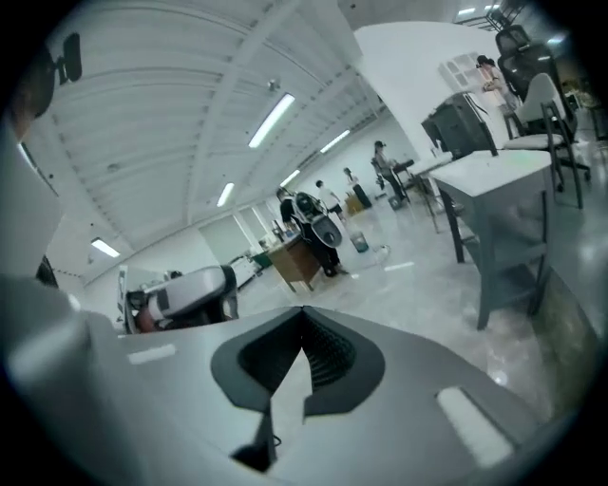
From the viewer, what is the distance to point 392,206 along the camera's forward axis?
290.9 cm

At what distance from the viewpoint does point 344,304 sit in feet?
4.443

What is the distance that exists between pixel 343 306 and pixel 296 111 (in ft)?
11.622

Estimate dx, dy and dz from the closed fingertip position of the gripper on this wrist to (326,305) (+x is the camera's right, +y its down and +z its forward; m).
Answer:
(0.272, 0.721, 1.397)

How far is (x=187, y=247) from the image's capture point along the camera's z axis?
3732 millimetres

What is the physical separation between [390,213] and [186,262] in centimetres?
572.5

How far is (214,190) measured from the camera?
3.498 meters

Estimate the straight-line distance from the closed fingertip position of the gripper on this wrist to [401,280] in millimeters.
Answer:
1452

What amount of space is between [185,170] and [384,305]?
359.7 centimetres

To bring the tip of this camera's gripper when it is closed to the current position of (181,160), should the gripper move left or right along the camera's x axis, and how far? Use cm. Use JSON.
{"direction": "left", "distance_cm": 207.3}

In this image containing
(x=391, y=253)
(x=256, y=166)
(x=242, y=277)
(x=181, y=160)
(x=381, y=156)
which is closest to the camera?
(x=391, y=253)

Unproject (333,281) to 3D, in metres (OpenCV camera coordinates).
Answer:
(0.422, 0.612, 1.865)

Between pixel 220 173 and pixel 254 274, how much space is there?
335.1 centimetres

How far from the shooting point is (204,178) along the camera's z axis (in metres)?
2.772

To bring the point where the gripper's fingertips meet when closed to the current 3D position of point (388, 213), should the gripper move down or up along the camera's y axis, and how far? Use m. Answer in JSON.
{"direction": "up", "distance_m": 0.607}

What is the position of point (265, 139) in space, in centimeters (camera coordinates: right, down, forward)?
(-84.2, -220.9, 283.1)

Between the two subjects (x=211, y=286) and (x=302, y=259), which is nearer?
(x=211, y=286)

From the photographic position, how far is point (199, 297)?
0.102m

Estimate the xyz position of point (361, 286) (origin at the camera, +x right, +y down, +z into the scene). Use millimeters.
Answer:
(641, 545, 1451)

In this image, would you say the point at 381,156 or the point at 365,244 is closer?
the point at 365,244

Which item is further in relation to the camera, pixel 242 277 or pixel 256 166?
pixel 242 277

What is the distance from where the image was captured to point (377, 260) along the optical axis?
1706 millimetres

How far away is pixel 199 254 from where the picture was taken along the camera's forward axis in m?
3.932

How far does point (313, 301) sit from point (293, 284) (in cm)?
89.6

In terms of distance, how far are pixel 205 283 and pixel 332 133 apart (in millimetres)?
5262

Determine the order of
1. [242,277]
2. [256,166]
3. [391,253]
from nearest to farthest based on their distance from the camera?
1. [391,253]
2. [256,166]
3. [242,277]

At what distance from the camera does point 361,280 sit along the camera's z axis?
5.057 ft
